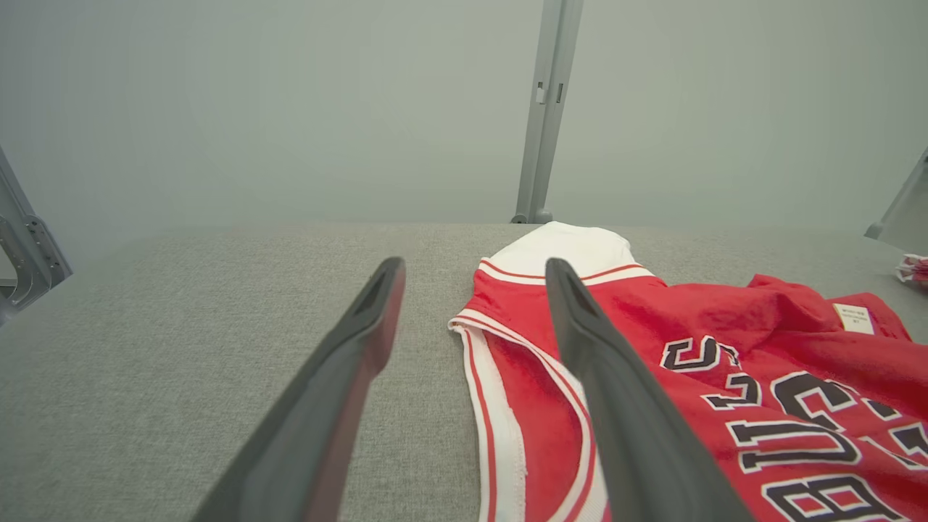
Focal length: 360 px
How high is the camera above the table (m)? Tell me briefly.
The lens's height over the table is 0.191 m.
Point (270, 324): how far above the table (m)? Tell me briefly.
Relative to the table, the height of point (270, 324) is 0.000 m.
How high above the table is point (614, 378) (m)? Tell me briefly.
Measured up from the table, point (614, 378) is at 0.133 m.
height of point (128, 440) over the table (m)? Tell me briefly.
Measured up from the table, point (128, 440) is at 0.000 m.
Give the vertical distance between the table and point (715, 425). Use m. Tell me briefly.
Relative to the table, the height of point (715, 425) is 0.022 m.
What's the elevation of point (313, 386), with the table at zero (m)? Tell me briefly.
Point (313, 386) is 0.135 m above the table.
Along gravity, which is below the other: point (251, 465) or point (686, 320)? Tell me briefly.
Of point (251, 465) and point (686, 320), point (686, 320) is lower.
